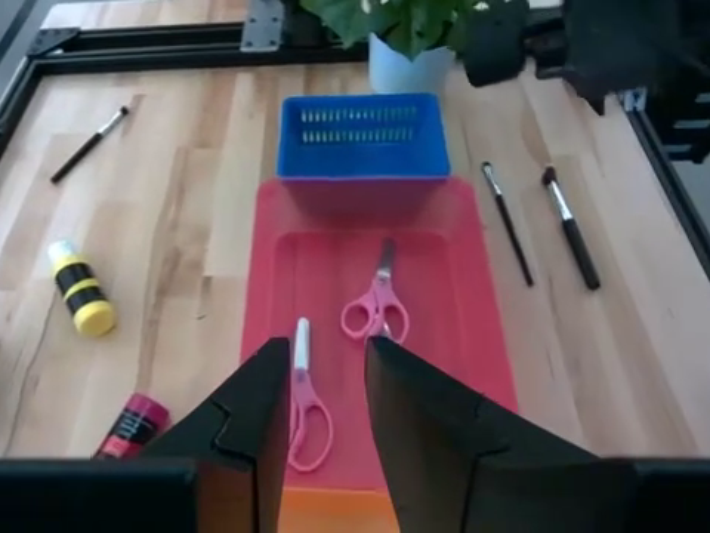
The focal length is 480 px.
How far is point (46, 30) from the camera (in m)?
0.683
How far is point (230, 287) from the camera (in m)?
0.448
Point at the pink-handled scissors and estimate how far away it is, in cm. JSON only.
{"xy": [380, 301], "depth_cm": 41.2}
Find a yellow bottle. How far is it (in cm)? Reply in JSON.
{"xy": [92, 311], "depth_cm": 40.8}
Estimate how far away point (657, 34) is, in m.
0.245
